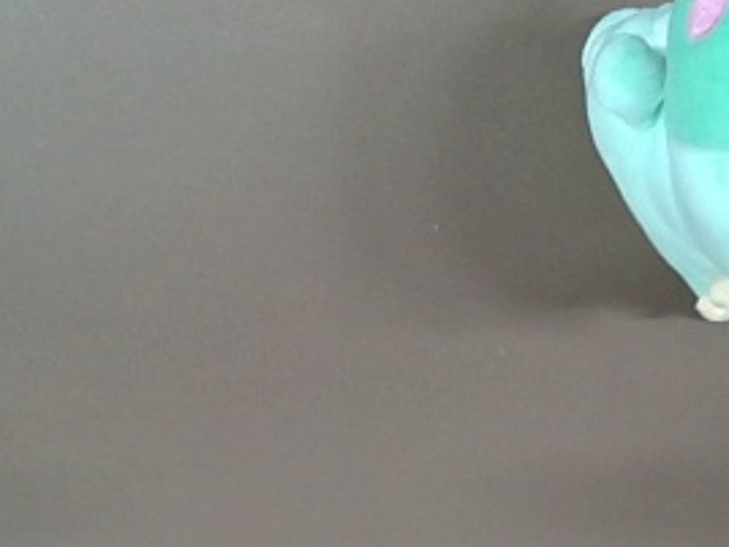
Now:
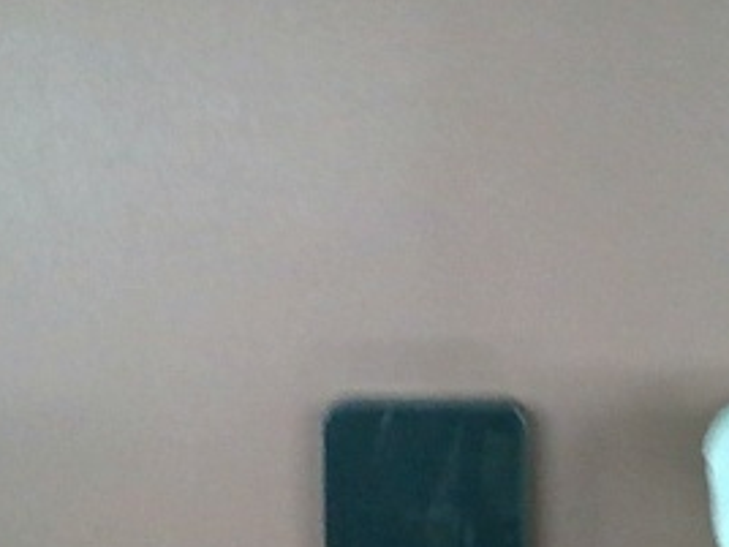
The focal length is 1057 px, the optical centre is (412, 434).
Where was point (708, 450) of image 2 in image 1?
[579, 58]
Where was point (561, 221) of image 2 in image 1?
out of view
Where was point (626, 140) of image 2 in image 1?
out of view
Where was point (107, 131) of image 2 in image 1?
out of view
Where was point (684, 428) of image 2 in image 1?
[558, 39]
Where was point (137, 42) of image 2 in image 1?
out of view
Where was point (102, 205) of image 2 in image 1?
out of view
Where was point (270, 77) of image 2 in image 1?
out of view
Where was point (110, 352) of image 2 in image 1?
out of view
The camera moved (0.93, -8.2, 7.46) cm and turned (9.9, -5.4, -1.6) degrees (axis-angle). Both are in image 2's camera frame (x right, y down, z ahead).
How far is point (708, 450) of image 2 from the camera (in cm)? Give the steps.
In image 1: (579, 58)
Lens distortion: small
With the camera's turn undone = (579, 58) rotated by (-9.9, 5.4, 1.6) degrees = (681, 255)
Parallax in y = 255 - 450 = -195 px
Pixels from centre = 255 - 434 = -179 px
Depth = (focal length * move down - pixels from centre * move ahead) / parallax = (1057 * (-8.2) - (-179) * 7.46) / (-195) = (-8667.4 - (-1335.34)) / (-195) = -7332.06 / (-195) = 37.6 cm
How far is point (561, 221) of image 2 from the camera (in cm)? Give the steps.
In image 1: out of view, so can't triangulate
Estimated depth ≈ 36.4 cm
